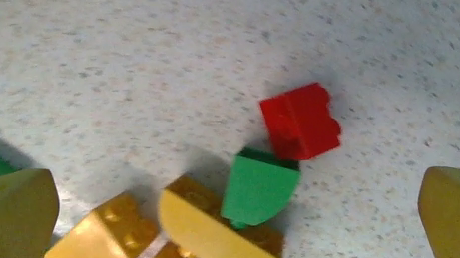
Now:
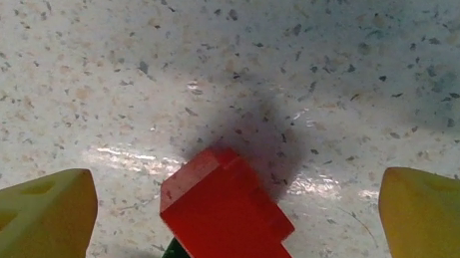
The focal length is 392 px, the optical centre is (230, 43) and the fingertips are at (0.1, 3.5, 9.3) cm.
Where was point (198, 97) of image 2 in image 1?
[293, 60]
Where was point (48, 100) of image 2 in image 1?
[193, 38]
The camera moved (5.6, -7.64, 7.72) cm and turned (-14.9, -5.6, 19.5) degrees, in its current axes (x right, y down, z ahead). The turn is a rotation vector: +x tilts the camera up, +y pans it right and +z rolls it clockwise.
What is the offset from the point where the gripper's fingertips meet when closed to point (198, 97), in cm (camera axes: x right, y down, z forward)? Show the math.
Match in image 1: (293, 60)
Lens distortion: small
Corrected for the turn = (293, 60) rotated by (14.9, 5.6, -19.5) degrees = (319, -72)
Disparity in y = -72 - 97 = -169 px
Pixels from centre = -72 - 43 = -115 px
Depth = (focal length × move down - pixels from centre × move ahead) / disparity = (392 × (-7.64) - (-115) × 7.72) / (-169) = (-2994.88 - (-887.8)) / (-169) = -2107.08 / (-169) = 12.5 cm
Right of the camera = (x - centre x) × depth / focal length = (198 - 230) × 12.5 / 392 = -1.0 cm
Down from the camera = (y - centre y) × depth / focal length = (97 - 43) × 12.5 / 392 = 1.7 cm
From the fingertips = (right, down, depth) - fingertips = (-1.0, 1.7, 12.5) - (0.1, 3.5, 9.3) = (-1.1, -1.8, 3.2) cm
Would closing now pinch that exact spot? no
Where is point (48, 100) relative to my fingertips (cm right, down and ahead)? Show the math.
Match in image 1: (193, 38)
Lens distortion: small
Corrected for the turn = (193, 38) rotated by (14.9, 5.6, -19.5) degrees = (213, -58)
Disparity in x = 213 - 48 = 165 px
Pixels from centre = 213 - 230 = -17 px
Depth = (focal length × move right - pixels from centre × move ahead) / disparity = (392 × 5.6 - (-17) × 7.72) / 165 = (2195.2 - (-131.24)) / 165 = 2326.44 / 165 = 14.1 cm
Right of the camera = (x - centre x) × depth / focal length = (48 - 230) × 14.1 / 392 = -6.5 cm
Down from the camera = (y - centre y) × depth / focal length = (100 - 43) × 14.1 / 392 = 2.1 cm
From the fingertips = (right, down, depth) - fingertips = (-6.5, 2.1, 14.1) - (0.1, 3.5, 9.3) = (-6.6, -1.4, 4.8) cm
Would closing now pinch that exact spot? no
